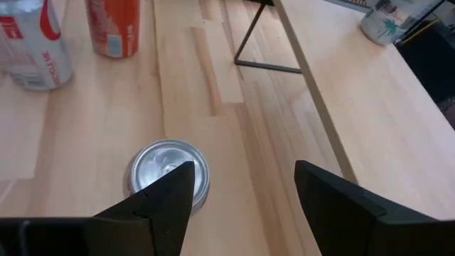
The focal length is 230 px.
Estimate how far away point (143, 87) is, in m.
0.336
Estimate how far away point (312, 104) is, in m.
0.445
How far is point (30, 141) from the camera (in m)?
0.252
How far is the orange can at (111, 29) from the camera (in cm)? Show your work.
True size ≈ 6.2 cm
Edges: (89, 29), (138, 29)
Size in pixels = 138 - 89 = 49 px
Distance from the camera = focal length · true size / size in pixels = 230 · 6.2 / 49 = 29.1 cm
